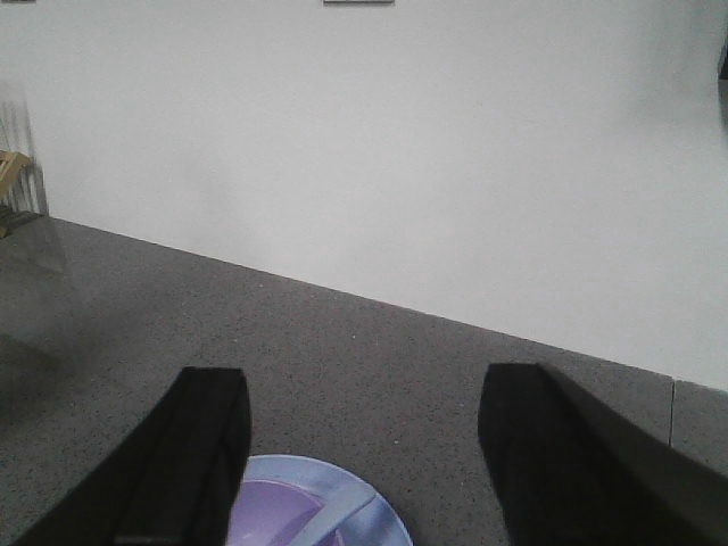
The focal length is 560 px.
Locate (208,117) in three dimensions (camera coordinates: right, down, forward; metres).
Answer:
(-0.206, -0.183, 0.744)

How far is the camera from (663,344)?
0.587 m

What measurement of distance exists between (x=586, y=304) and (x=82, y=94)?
0.758m

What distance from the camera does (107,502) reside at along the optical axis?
0.070 metres

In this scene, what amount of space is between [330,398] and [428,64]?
35.9 centimetres

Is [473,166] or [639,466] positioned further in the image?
[473,166]

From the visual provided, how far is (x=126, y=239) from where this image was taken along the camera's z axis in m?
0.922

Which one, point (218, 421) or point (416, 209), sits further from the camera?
point (416, 209)

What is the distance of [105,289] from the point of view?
2.548 feet

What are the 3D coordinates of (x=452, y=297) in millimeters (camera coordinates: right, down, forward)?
(107, 51, 685)

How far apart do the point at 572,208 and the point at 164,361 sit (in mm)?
471

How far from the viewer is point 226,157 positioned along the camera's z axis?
759 mm

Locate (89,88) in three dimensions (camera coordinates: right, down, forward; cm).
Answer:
(-40.3, -24.6, 82.6)

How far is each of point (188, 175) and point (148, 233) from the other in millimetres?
158

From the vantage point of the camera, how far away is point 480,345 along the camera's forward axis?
65.1 cm

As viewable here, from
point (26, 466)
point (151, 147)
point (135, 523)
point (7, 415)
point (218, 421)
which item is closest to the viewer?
point (135, 523)

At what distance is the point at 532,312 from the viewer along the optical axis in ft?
2.110

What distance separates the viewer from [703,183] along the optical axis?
50.9cm

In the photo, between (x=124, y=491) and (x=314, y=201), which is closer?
(x=124, y=491)

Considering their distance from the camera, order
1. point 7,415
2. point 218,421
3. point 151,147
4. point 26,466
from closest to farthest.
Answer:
1. point 218,421
2. point 26,466
3. point 7,415
4. point 151,147

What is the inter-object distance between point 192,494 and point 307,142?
0.639 meters

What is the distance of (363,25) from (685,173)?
1.140ft

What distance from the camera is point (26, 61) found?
868 mm
